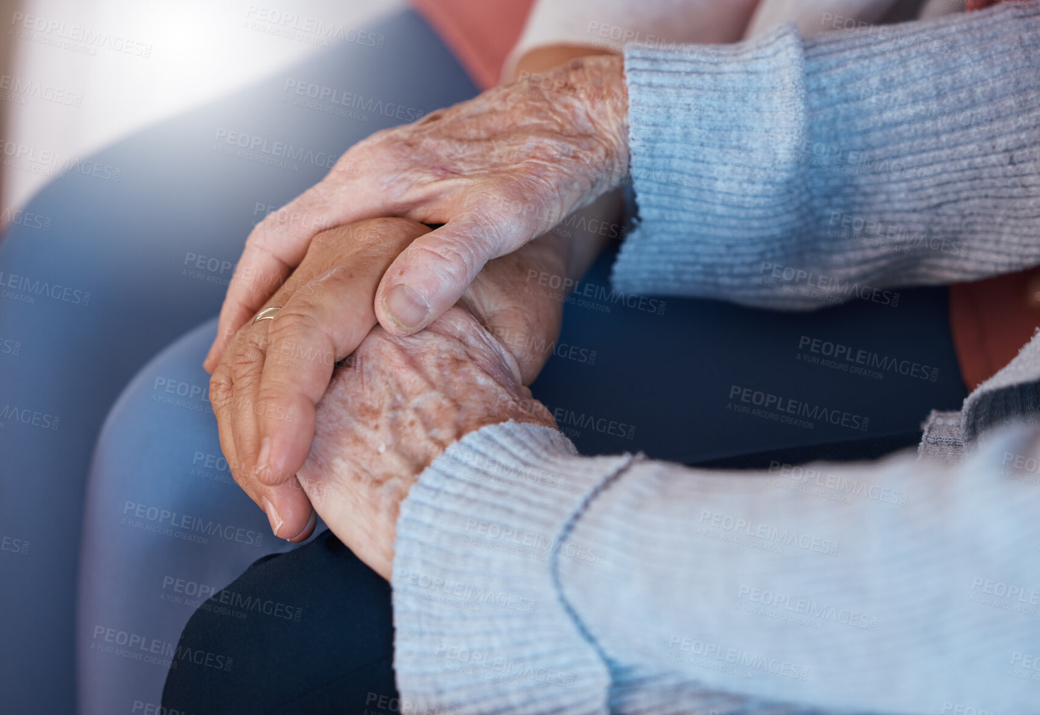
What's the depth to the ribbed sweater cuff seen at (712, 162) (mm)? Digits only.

347

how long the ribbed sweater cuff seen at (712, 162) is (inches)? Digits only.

4

